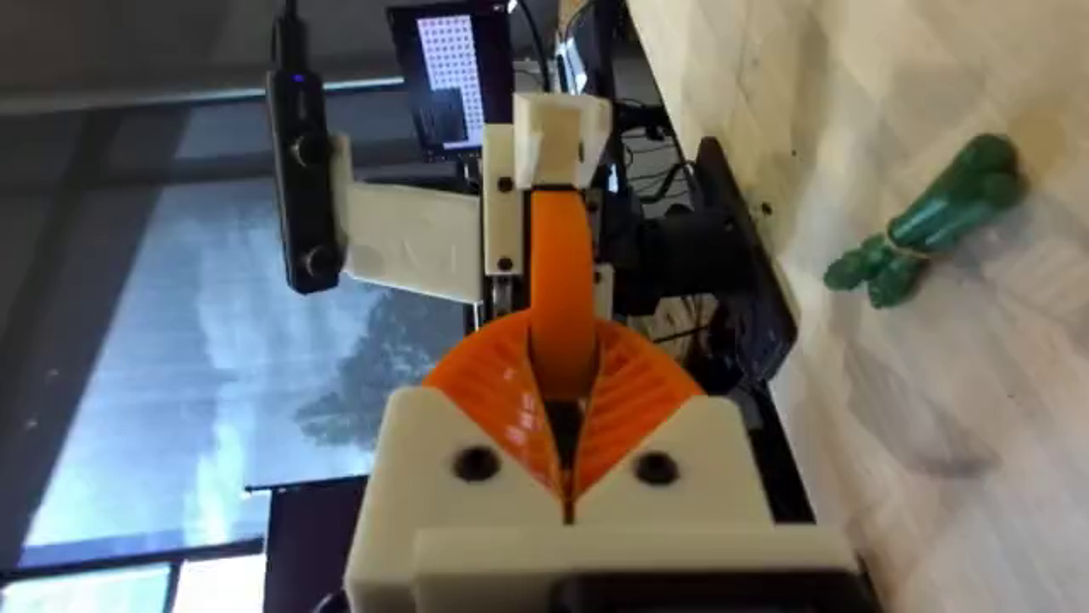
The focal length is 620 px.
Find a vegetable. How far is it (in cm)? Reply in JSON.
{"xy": [928, 213], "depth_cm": 24.0}
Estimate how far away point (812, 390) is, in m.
0.393
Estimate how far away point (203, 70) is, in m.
2.916
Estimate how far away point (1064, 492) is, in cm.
21.9
